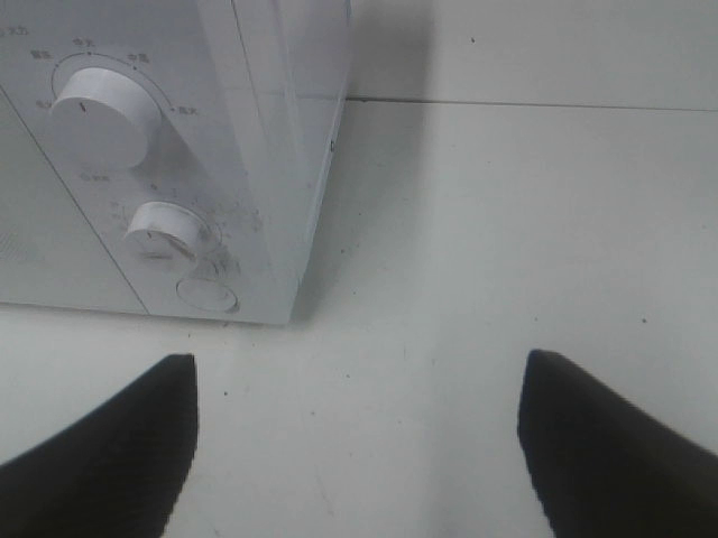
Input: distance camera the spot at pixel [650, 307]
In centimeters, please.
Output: I'd estimate 36.9 cm.
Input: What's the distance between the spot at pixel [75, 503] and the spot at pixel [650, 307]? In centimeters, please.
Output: The distance is about 37.5 cm.
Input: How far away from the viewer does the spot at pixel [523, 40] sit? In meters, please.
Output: It's roughly 0.569 m from the lens.
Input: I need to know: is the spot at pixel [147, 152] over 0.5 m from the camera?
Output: No.
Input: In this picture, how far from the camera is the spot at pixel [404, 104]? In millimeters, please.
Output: 512 mm or so.
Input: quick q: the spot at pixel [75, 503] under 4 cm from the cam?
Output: No.
